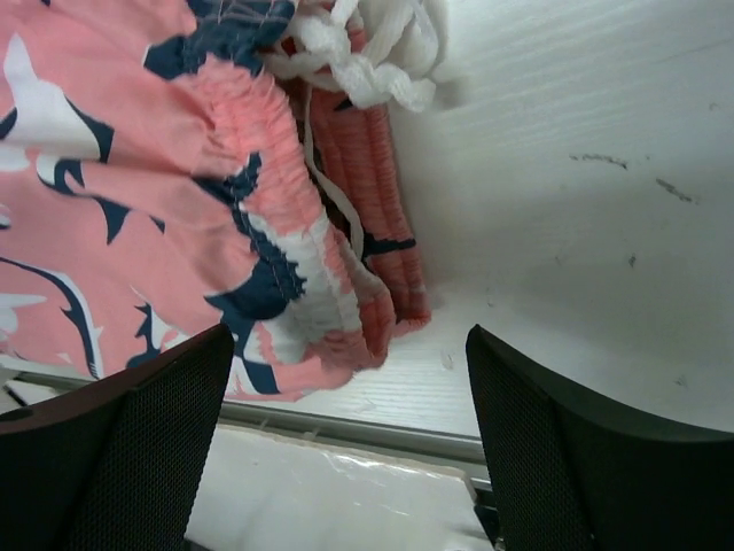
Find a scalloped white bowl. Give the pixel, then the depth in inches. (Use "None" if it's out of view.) None
